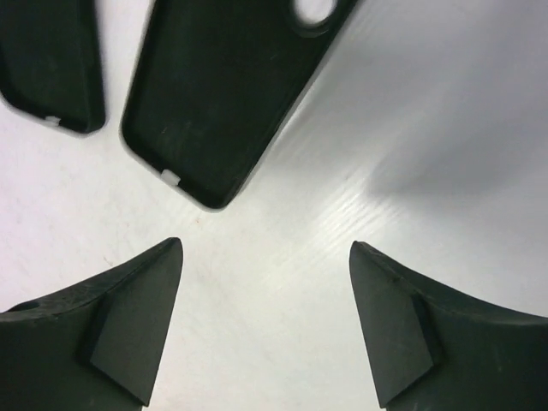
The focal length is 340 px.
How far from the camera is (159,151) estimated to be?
20.2 cm

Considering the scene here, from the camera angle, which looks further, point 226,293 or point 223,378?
point 223,378

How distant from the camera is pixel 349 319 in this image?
21.5 cm

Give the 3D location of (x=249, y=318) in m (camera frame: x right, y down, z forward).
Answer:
(-0.017, 0.085, 0.250)

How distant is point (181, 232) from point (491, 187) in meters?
0.182

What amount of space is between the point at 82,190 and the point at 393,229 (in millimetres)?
216

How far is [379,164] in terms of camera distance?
16.1 cm

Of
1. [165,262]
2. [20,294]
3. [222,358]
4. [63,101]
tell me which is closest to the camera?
[165,262]

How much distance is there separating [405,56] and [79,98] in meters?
0.181

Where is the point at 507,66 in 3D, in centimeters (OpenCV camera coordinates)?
(8.9, -5.2, 12.6)

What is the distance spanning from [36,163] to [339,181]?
8.89 inches

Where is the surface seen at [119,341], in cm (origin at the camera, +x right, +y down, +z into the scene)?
(-4.0, 3.6, 8.8)

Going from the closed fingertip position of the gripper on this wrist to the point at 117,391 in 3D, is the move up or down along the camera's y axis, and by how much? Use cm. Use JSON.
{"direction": "down", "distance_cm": 3.0}

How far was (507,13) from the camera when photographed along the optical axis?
11.9 cm

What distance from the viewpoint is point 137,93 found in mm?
187

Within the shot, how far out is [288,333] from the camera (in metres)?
0.242

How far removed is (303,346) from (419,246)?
0.120m

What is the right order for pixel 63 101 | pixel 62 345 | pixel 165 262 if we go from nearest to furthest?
pixel 62 345 → pixel 165 262 → pixel 63 101

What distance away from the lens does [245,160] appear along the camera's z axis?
18.4cm

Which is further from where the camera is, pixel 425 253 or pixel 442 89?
pixel 425 253

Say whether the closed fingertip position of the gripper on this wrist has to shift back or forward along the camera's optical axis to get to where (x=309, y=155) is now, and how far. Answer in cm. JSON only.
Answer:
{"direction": "forward", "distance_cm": 2.2}

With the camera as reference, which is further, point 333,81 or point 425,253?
point 425,253

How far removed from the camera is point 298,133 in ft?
0.550

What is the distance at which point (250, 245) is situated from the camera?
214 millimetres

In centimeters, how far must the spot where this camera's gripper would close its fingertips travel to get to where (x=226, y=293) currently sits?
11.0

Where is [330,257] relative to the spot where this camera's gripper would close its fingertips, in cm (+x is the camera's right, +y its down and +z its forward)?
(3.7, 1.2, 4.8)

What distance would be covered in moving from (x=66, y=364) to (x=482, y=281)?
0.599 feet
